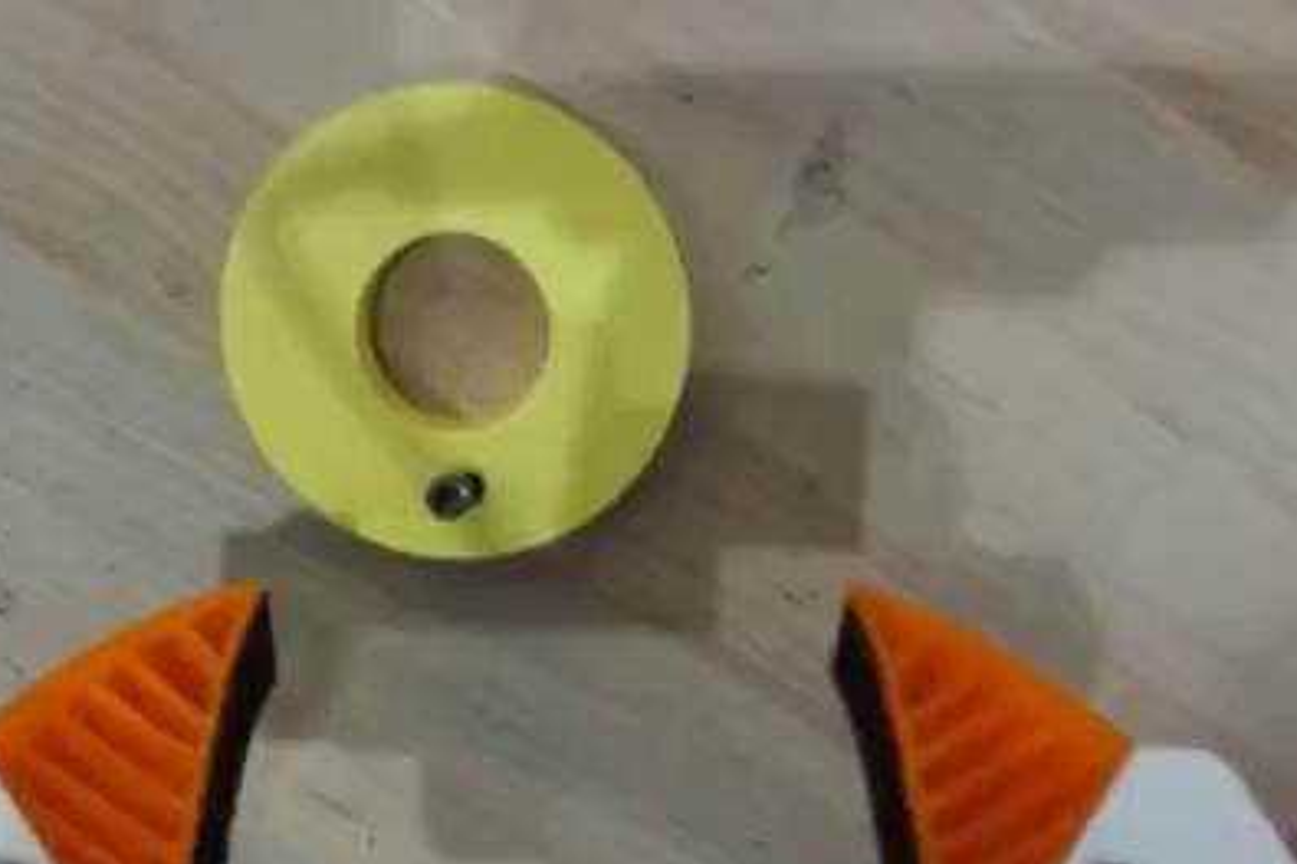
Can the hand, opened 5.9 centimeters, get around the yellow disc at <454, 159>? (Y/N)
N.
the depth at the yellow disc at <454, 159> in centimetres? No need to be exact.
22 centimeters.
